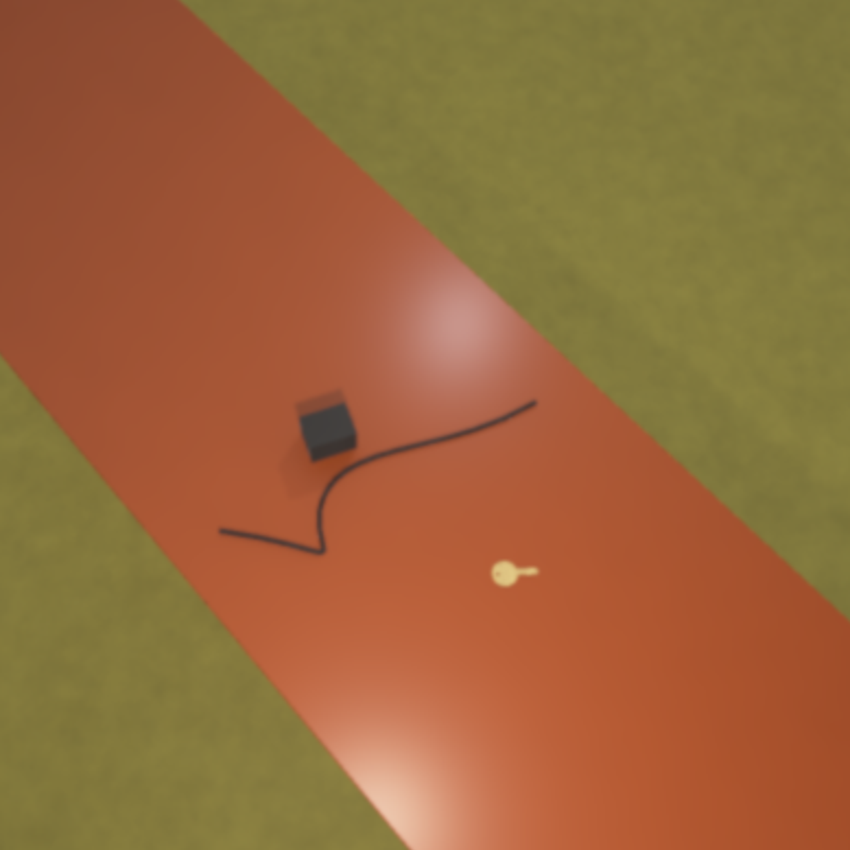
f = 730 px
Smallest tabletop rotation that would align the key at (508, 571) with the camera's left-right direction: 25°
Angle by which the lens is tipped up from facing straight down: 24°
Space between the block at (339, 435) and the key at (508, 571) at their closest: 21.5 cm
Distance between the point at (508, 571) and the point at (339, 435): 24.7 cm
